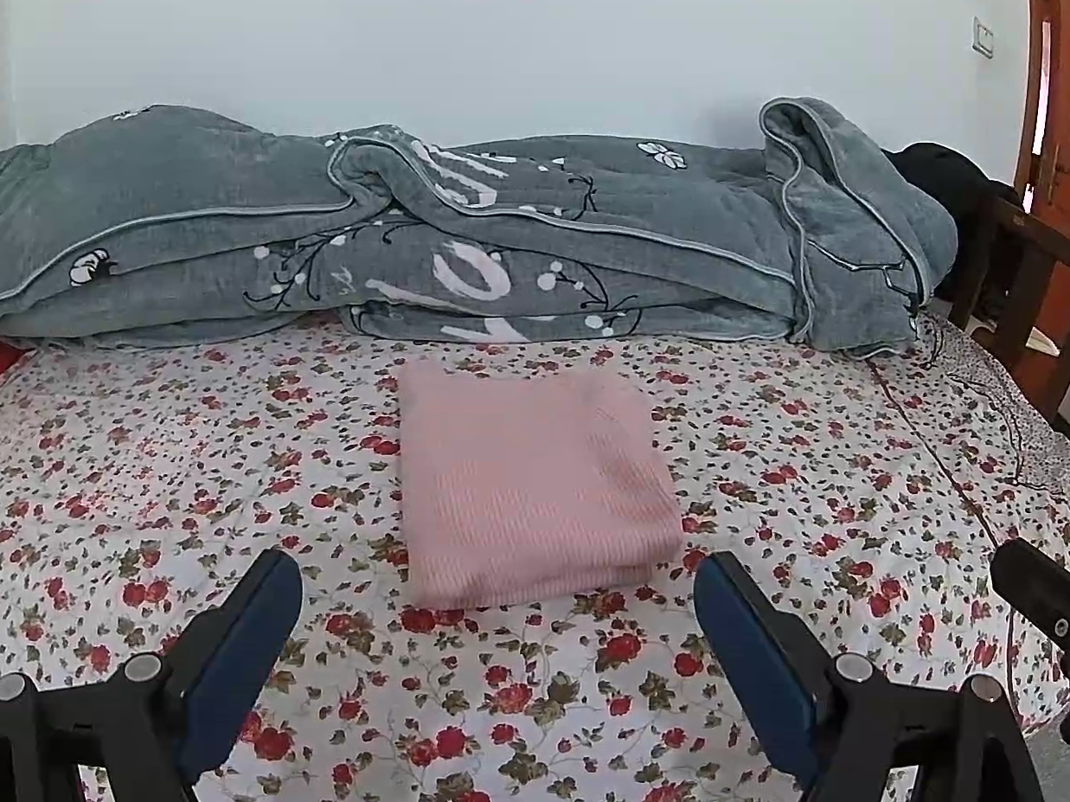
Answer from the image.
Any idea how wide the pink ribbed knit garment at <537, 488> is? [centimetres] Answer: about 19.5 cm
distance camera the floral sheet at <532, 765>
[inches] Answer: about 10.3 in
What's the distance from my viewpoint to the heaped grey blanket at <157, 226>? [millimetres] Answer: about 531 mm
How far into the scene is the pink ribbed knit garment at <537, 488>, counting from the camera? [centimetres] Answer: about 37.1 cm
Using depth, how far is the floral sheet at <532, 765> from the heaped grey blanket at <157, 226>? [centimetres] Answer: about 67.5 cm
